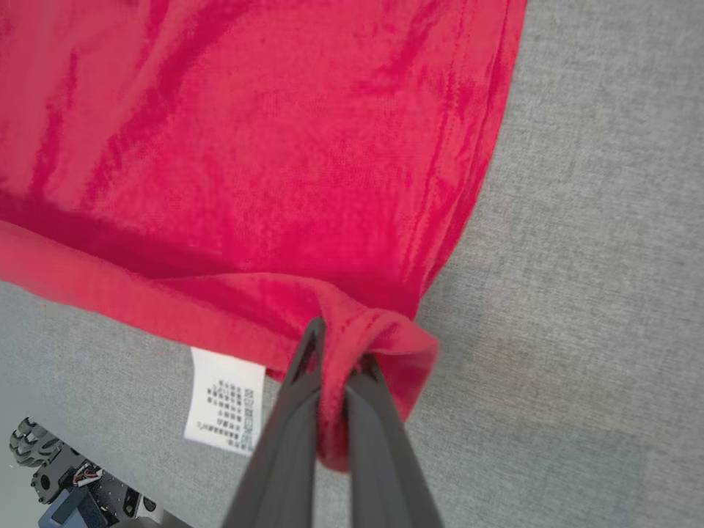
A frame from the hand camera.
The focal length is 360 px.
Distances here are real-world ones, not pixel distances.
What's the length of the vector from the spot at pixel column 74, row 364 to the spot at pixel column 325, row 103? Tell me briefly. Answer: ~21 centimetres
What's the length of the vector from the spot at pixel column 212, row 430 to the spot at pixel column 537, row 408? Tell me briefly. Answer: ~15 centimetres
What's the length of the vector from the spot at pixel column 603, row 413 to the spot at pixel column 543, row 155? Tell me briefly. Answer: ~10 centimetres
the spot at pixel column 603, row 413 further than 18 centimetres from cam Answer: no
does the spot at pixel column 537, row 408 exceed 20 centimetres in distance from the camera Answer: no
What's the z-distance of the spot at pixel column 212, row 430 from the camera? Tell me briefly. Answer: About 17 centimetres.
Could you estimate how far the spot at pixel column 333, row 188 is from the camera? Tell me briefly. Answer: Roughly 16 centimetres.
